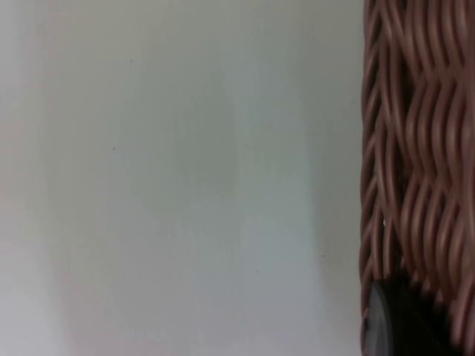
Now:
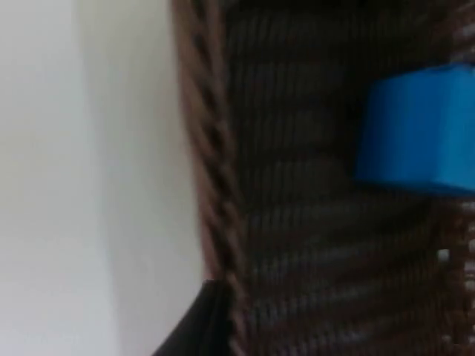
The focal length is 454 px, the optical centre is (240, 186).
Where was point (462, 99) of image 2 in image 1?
out of view
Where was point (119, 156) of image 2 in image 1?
out of view
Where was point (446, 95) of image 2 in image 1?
out of view
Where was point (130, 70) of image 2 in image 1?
out of view
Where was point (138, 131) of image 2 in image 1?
out of view
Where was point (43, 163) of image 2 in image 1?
out of view
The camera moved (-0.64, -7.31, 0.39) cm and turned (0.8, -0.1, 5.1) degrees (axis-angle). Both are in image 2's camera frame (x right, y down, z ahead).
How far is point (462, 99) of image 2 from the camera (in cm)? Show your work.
In image 1: out of view, so can't triangulate
Depth ≈ 20.1 cm
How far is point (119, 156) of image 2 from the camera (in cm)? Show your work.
In image 1: out of view, so can't triangulate
Depth ≈ 21.2 cm
